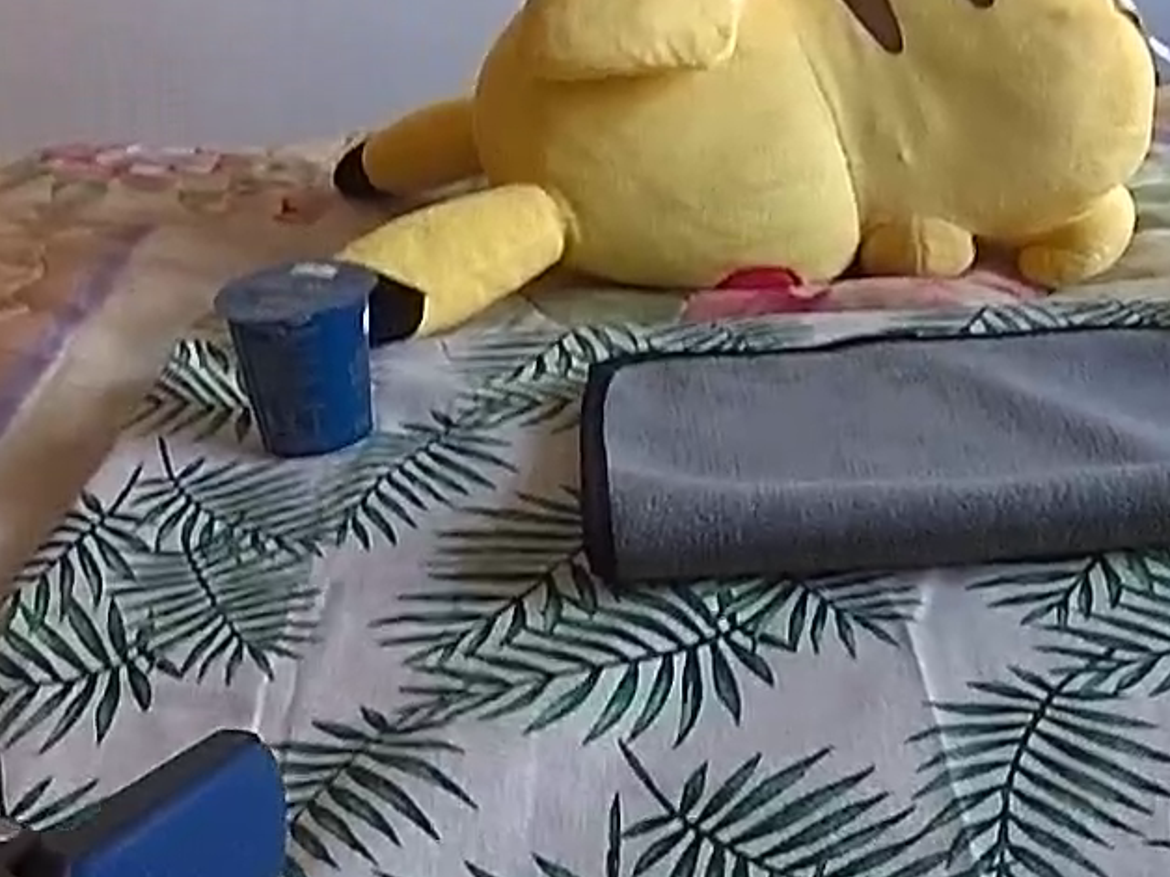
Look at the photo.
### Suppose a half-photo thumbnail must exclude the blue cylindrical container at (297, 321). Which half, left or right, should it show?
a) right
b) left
a

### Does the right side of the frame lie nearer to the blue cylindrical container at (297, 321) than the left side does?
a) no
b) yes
a

